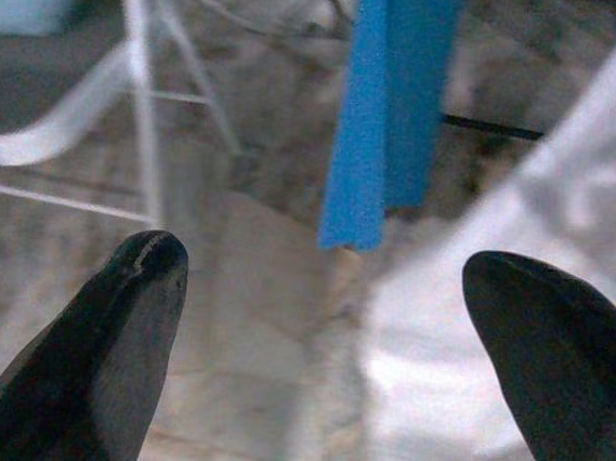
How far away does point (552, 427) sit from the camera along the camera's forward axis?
71 mm

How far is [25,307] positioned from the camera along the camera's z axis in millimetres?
824

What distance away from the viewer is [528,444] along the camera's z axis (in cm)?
7.8

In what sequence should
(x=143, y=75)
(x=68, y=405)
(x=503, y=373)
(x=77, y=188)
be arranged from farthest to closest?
(x=77, y=188)
(x=143, y=75)
(x=503, y=373)
(x=68, y=405)

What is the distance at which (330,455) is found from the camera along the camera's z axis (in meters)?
0.650

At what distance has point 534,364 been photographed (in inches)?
2.98

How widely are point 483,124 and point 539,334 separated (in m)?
0.993

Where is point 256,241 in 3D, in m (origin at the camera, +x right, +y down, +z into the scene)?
(-0.102, 0.022, 0.867)

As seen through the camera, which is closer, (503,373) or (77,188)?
(503,373)

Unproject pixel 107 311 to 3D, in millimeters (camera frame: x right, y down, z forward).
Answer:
(-30, 12, 65)

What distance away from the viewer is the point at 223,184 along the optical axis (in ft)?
3.107

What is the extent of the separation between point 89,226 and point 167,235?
36.08 inches

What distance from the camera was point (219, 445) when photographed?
2.193ft

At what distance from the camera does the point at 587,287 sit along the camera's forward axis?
3.03 inches

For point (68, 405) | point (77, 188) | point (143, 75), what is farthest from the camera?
point (77, 188)

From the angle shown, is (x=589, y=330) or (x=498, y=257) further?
(x=498, y=257)

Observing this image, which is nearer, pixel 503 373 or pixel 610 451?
pixel 610 451

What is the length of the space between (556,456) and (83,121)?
0.611 metres

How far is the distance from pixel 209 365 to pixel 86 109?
1.463 feet

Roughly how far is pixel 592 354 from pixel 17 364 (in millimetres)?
82

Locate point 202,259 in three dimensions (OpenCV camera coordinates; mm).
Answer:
(-203, 55, 851)

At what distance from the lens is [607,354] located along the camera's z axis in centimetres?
6.3

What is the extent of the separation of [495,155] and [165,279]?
97.8 cm
